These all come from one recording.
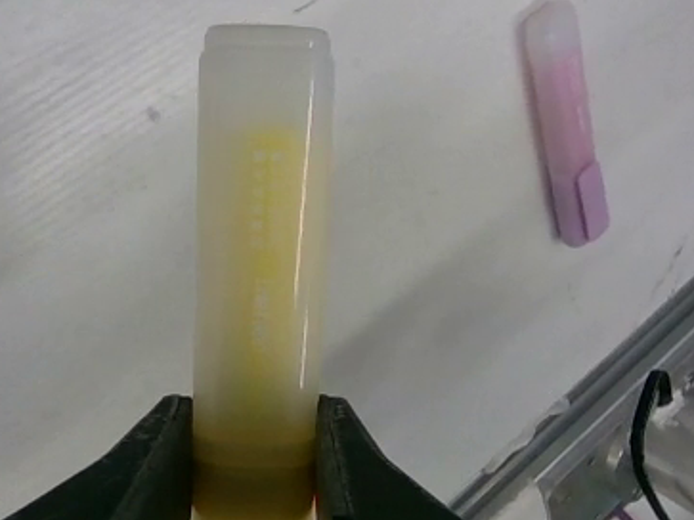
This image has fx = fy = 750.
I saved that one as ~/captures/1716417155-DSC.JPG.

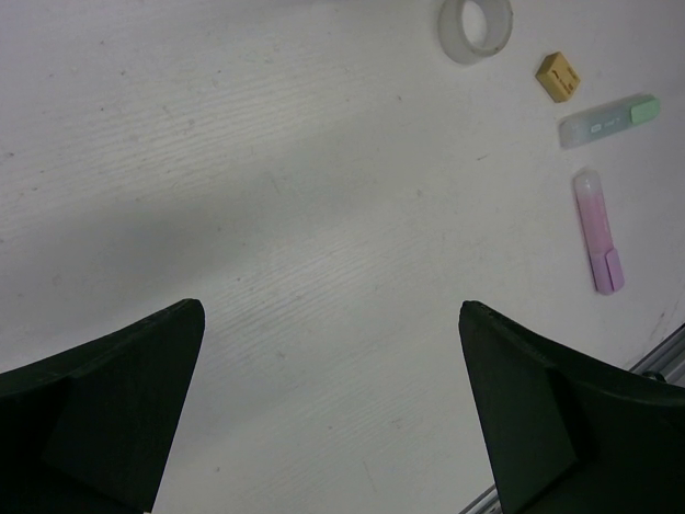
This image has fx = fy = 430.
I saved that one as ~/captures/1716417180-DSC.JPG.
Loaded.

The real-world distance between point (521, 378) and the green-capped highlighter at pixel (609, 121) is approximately 35.2 cm.
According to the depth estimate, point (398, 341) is 30.6 cm from the camera.
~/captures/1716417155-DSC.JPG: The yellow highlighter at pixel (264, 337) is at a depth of 12.7 cm.
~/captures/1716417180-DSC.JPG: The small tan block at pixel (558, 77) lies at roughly 32.8 cm from the camera.
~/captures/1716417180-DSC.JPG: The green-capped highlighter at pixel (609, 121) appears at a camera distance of 35.9 cm.
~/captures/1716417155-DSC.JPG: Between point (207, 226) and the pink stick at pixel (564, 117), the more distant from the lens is the pink stick at pixel (564, 117).
